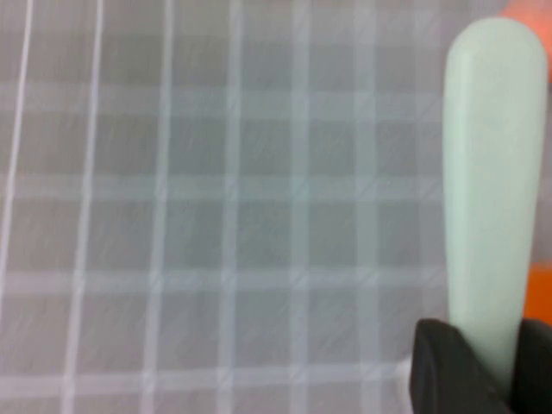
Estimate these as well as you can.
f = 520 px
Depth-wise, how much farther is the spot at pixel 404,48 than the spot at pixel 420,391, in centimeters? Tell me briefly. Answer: by 20.7 centimetres
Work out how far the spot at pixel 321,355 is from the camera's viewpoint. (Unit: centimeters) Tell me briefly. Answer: 27.9 centimetres.
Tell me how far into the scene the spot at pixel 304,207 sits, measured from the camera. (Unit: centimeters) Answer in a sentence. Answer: That's 29.3 centimetres.
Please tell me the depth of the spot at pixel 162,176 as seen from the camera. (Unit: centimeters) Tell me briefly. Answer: About 28.6 centimetres from the camera.
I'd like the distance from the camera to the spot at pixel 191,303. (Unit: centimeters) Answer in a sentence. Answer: I'd say 27.6 centimetres.
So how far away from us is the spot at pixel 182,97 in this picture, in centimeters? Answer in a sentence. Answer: The depth is 29.5 centimetres.
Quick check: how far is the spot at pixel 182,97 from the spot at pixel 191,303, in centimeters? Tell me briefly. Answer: About 11.4 centimetres.
